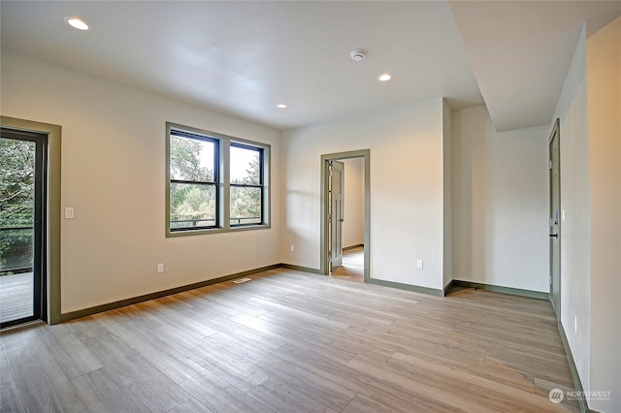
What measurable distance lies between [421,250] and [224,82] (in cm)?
348

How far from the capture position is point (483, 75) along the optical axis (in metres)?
2.50

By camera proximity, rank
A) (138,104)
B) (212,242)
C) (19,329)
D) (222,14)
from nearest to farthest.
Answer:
1. (222,14)
2. (19,329)
3. (138,104)
4. (212,242)

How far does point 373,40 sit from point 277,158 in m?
3.47

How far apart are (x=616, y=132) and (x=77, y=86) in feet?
15.5

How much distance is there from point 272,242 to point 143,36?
3.92 meters

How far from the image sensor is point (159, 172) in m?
3.99

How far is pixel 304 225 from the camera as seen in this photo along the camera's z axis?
5512mm

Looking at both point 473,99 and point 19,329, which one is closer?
point 19,329

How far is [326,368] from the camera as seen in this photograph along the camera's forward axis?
7.39 feet

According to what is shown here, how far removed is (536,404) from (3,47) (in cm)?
525

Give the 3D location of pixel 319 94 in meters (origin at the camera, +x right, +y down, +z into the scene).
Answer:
(0.12, -1.50, 3.87)

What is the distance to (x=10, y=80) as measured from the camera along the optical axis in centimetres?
281

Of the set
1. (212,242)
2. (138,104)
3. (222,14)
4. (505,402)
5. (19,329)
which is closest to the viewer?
(505,402)

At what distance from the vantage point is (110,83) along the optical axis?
3488 millimetres

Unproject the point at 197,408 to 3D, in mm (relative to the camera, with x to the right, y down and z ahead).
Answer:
(-711, 1272, 1813)

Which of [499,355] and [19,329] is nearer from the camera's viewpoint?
[499,355]

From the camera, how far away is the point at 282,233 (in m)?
5.85

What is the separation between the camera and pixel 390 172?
14.7ft

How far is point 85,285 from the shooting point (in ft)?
10.8

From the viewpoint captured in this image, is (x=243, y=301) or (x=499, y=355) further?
(x=243, y=301)

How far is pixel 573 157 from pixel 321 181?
3.55 meters

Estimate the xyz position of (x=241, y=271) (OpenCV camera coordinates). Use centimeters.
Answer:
(-122, 115, 508)
